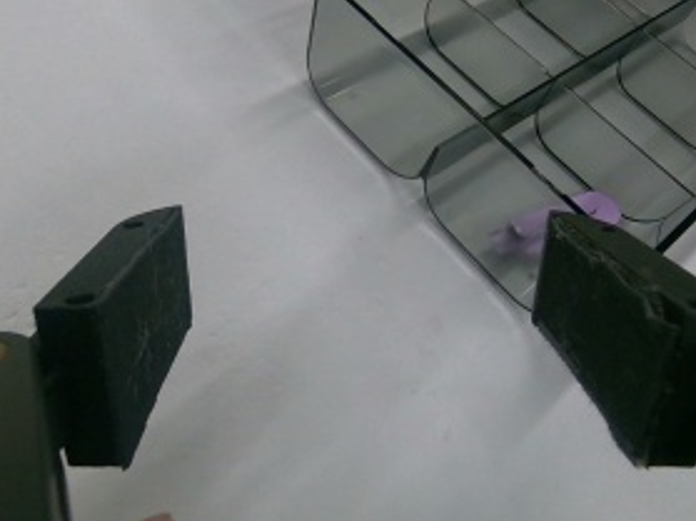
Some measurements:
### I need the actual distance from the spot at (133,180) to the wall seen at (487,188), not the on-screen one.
about 10.5 cm

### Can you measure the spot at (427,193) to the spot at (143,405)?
about 11.5 cm

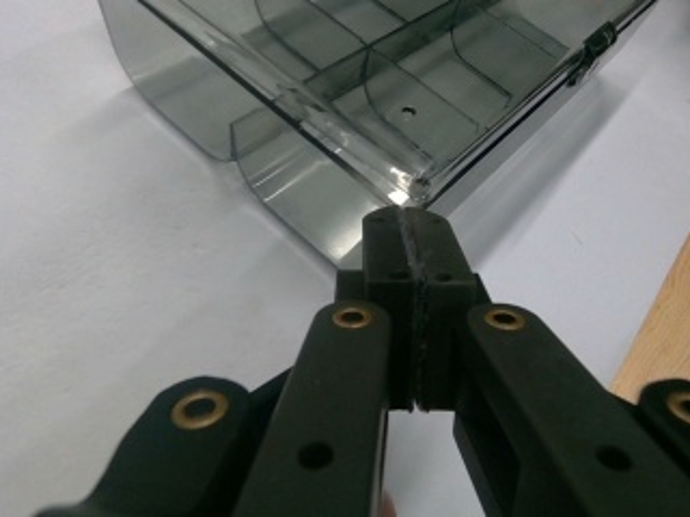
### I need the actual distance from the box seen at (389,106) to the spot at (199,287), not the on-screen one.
about 10.2 cm

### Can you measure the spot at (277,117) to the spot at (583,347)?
about 11.7 cm

